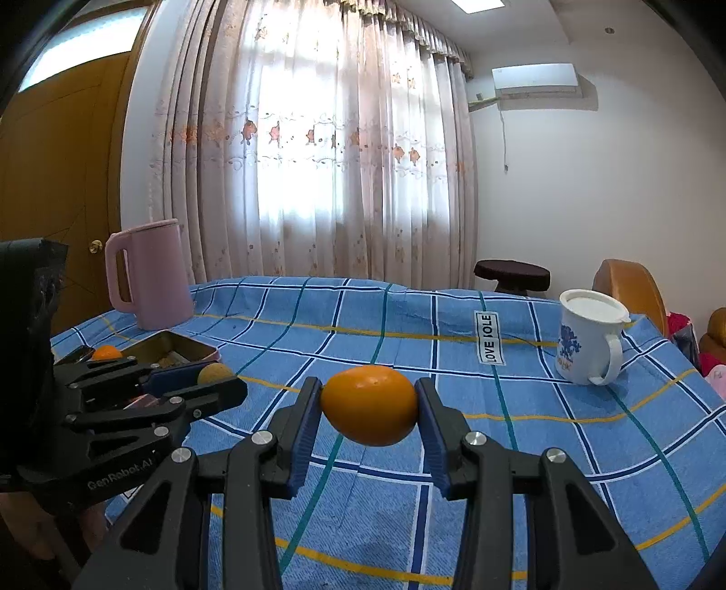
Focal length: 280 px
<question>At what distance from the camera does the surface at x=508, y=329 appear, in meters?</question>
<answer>About 0.363 meters</answer>
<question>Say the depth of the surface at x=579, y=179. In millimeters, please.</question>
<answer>About 1558 millimeters</answer>
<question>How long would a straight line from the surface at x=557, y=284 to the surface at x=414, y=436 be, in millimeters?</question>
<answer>About 2366 millimeters</answer>
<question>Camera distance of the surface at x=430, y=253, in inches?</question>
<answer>About 81.5 inches</answer>
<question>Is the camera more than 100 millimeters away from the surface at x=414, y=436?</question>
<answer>Yes</answer>
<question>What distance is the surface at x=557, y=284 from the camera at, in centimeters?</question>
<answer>About 194.8 centimeters</answer>
